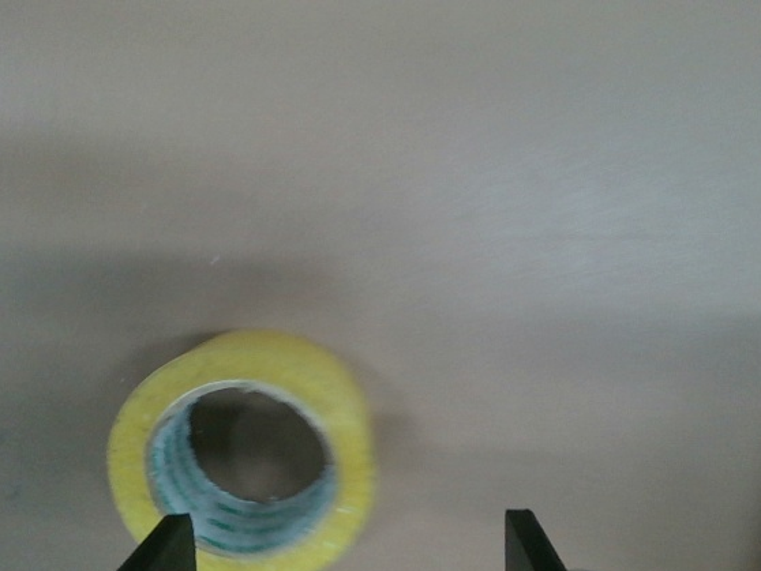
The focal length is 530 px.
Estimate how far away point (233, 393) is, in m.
0.257
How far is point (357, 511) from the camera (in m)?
0.218
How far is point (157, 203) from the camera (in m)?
0.241
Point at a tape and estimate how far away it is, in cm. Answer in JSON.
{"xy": [255, 545], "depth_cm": 23.1}
